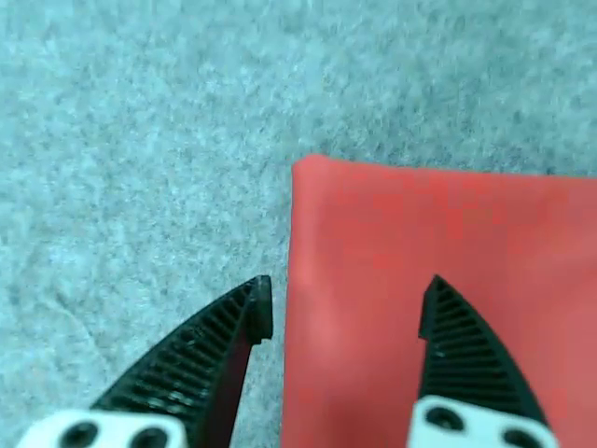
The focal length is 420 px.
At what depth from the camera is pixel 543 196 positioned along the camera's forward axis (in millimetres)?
138

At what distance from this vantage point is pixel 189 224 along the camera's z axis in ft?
0.506

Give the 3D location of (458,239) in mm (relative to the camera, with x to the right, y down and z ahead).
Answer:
(56, 6, 138)

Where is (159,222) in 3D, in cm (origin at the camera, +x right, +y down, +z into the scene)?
(-4.6, 0.1, 15.3)

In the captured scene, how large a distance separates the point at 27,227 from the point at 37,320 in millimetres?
35

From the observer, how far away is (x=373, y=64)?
0.492 feet

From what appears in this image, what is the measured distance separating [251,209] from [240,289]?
4.4cm

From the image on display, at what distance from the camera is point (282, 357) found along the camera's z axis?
0.541ft

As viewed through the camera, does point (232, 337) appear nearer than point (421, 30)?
Yes

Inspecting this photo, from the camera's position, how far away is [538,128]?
15.8 centimetres

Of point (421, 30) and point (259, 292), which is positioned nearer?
point (259, 292)

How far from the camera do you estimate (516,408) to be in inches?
3.02

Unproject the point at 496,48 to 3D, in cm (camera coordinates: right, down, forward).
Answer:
(7.5, -6.1, 15.2)

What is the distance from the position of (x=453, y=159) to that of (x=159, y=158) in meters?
0.107

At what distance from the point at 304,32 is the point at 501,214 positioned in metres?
0.090

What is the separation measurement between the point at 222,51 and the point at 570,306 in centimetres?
14.5

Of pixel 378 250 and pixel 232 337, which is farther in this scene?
pixel 378 250

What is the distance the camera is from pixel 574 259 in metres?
0.141

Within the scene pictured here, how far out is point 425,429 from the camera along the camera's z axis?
72 mm

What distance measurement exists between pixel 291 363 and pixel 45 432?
0.086 m

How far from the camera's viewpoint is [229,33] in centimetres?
14.5
